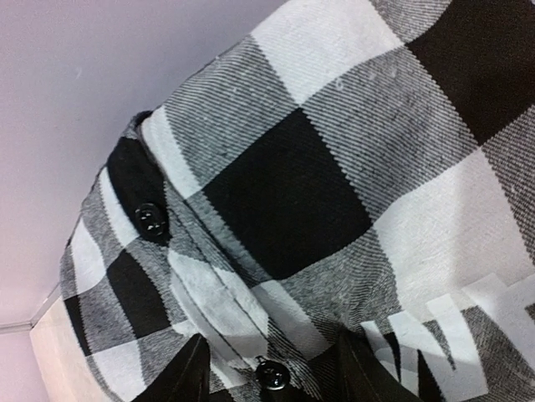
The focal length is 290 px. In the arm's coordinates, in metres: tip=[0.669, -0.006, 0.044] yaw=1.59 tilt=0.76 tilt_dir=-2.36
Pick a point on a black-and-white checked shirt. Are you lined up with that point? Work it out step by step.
Black-and-white checked shirt: pixel (335, 179)
Going straight down, the gripper lands at: (272, 347)
Error right in the image ≈ 0.028 m
Error up in the image ≈ 0.055 m
Image right, in the arm's axes = (cos(yaw), sin(yaw)) = (cos(1.59), sin(1.59)) = (-0.019, 1.000)
Image up, in the arm's axes = (-sin(yaw), cos(yaw)) = (-1.000, -0.019)
Move = error right * image right + error up * image up = 0.028 * (-0.019, 1.000) + 0.055 * (-1.000, -0.019) = (-0.056, 0.027) m
Goal = tip + move = (0.669, -0.006) + (-0.056, 0.027) = (0.613, 0.021) m
Distance to move = sqrt((-0.056)^2 + 0.027^2) = 0.062 m
Lined up (within 0.02 m)? 0.062 >= 0.02, so no
